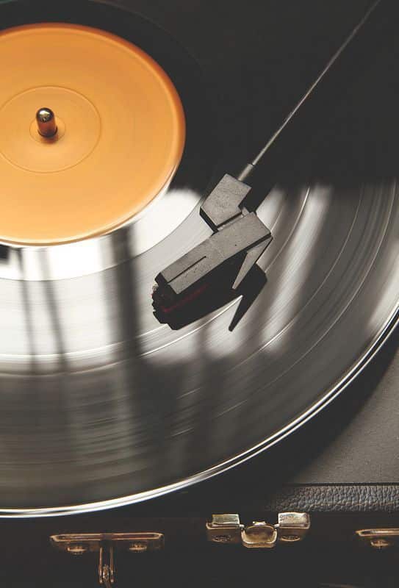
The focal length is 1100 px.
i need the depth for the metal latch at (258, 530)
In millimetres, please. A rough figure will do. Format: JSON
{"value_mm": 418}
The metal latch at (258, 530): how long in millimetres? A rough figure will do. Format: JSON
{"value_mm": 39}
